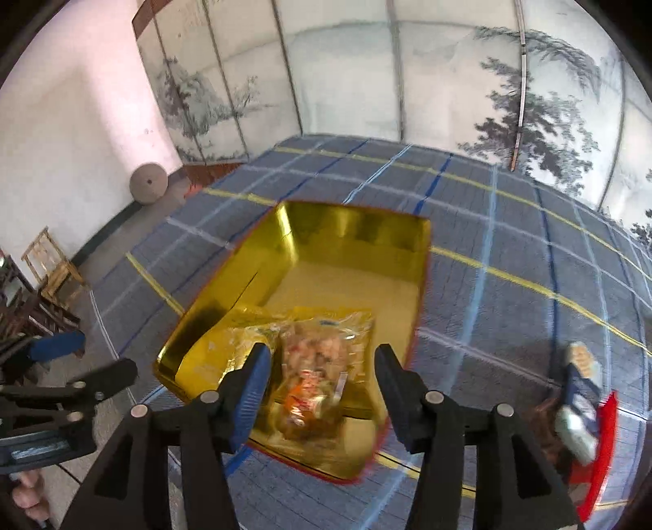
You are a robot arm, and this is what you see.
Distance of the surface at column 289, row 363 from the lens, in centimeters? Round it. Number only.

16

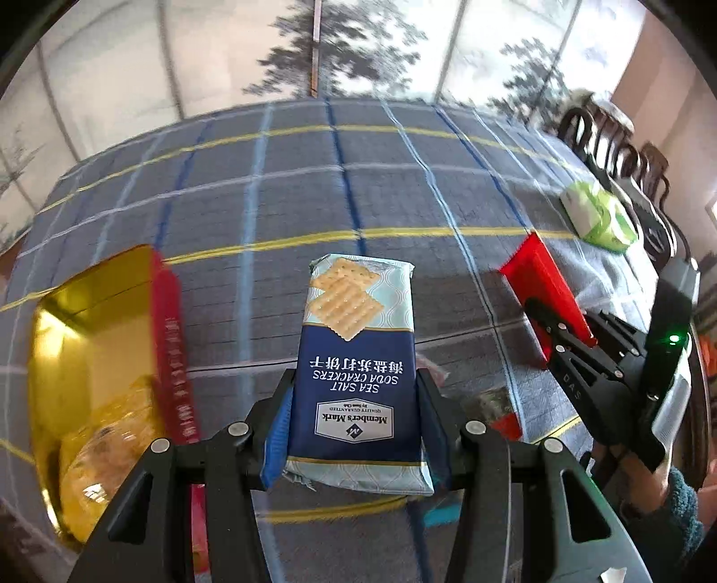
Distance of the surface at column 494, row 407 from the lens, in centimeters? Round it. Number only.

15

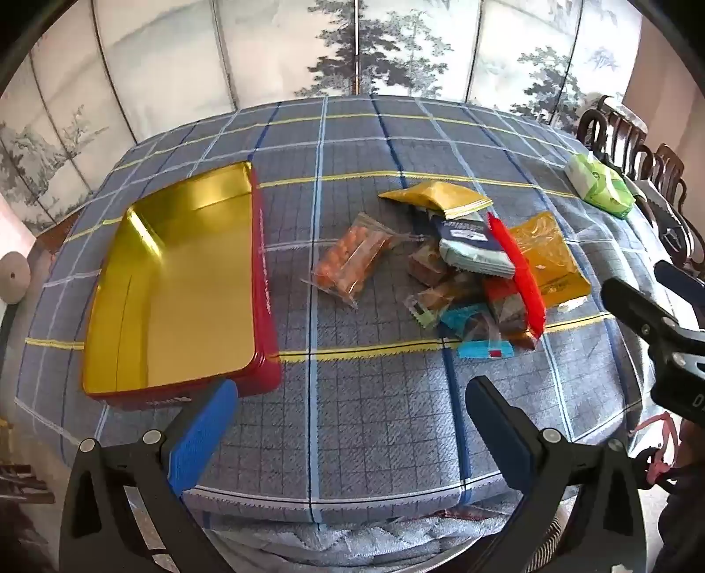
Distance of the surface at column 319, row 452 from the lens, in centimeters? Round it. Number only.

16

